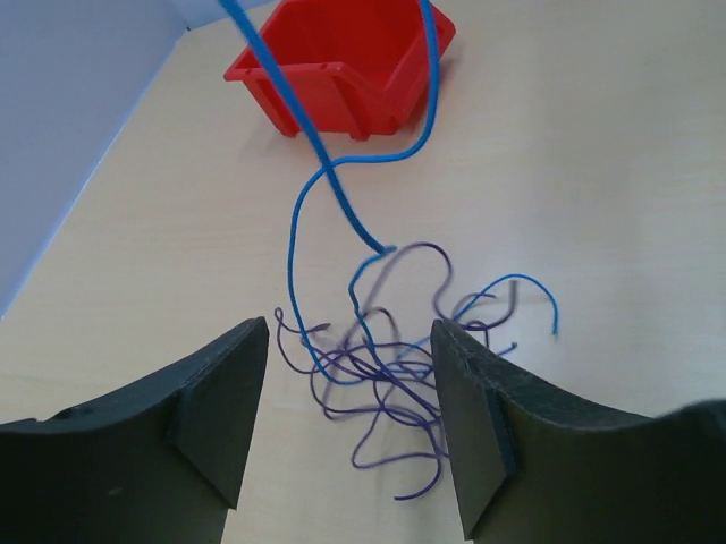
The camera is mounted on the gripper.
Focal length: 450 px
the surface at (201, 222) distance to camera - 440mm
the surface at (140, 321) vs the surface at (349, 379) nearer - the surface at (349, 379)
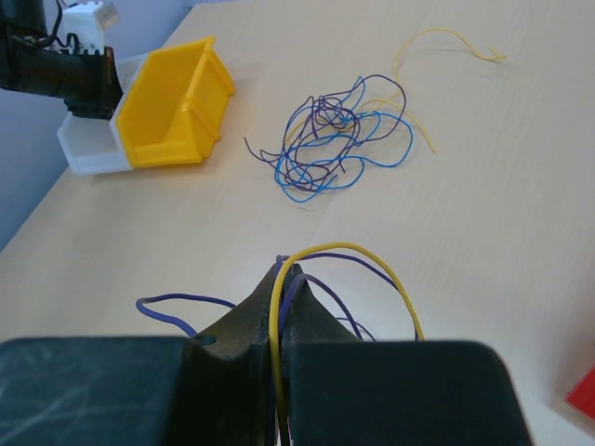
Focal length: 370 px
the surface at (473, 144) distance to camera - 368mm
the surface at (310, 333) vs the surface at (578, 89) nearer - the surface at (310, 333)
